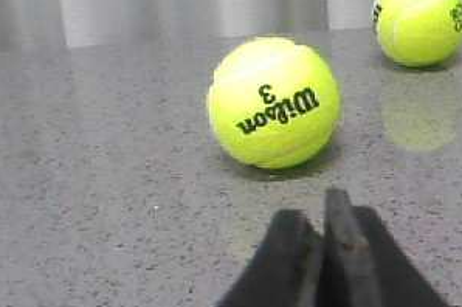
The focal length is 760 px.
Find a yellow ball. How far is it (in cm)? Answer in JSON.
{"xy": [273, 100], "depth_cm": 36.8}
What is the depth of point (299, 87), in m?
0.373
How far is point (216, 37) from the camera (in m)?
0.671
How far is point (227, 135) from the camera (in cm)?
37.9
